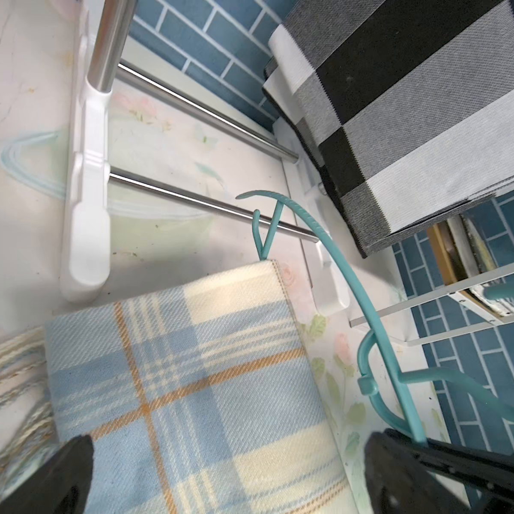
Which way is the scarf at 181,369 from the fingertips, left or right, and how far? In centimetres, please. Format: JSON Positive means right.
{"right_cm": -3.3}
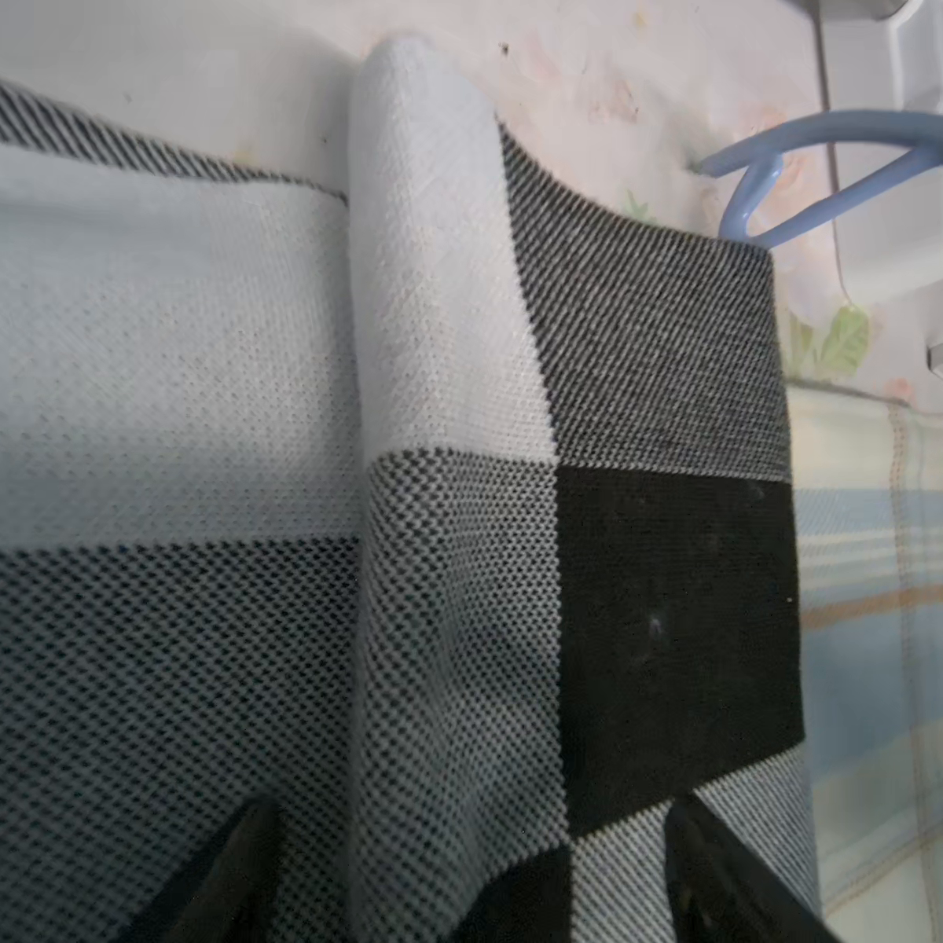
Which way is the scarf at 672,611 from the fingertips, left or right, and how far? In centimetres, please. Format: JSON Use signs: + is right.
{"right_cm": 5.3}
